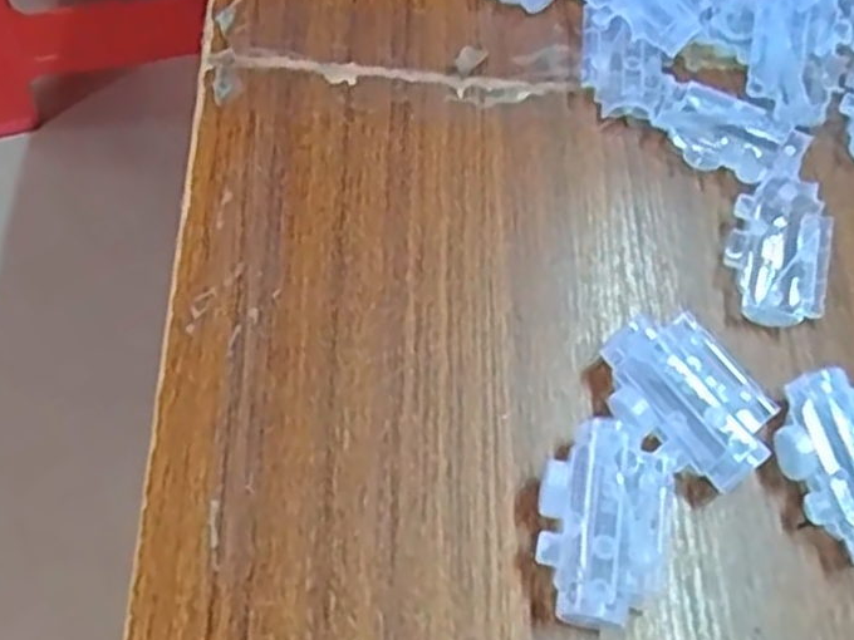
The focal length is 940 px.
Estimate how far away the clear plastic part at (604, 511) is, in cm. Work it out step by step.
Edge pixels: (609, 417), (599, 630)
Actual span ≈ 7.5 cm
Span in pixels = sqrt((609 - 599)^2 + (630 - 417)^2) = 213 px
Depth = focal length * actual span / span in pixels = 940 * 7.5 / 213 = 33.1 cm
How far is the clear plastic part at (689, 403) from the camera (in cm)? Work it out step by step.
Edge pixels: (627, 323), (757, 469)
Actual span ≈ 7.4 cm
Span in pixels = sqrt((757 - 627)^2 + (469 - 323)^2) = 195 px
Depth = focal length * actual span / span in pixels = 940 * 7.4 / 195 = 35.7 cm
